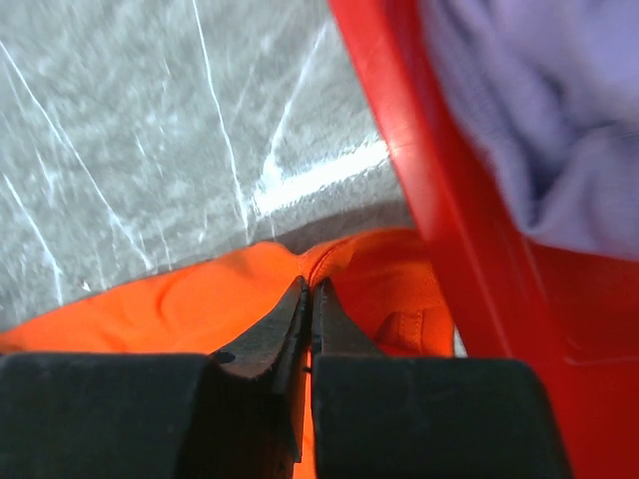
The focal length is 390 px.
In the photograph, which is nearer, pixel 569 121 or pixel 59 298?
pixel 569 121

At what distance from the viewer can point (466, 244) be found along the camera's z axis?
113 mm

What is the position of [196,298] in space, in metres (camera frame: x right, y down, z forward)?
(-0.091, 0.042, 0.270)

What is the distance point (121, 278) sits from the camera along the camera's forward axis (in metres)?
0.320

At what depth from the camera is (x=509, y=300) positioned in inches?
5.19

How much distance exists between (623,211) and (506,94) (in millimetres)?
48

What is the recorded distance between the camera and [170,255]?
0.286m

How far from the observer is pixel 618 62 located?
8.0cm

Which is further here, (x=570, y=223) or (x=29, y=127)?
(x=29, y=127)

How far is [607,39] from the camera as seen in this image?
0.080m

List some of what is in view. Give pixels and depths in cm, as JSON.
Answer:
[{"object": "orange shirt", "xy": [200, 294], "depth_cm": 26.8}]

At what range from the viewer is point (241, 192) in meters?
0.241

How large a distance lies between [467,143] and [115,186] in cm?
26.1

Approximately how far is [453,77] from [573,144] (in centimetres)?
4.2

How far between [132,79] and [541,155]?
247 mm

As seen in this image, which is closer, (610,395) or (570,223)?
(570,223)

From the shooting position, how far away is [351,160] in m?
0.204

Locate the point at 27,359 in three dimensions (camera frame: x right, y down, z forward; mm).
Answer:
(-26, 11, 34)
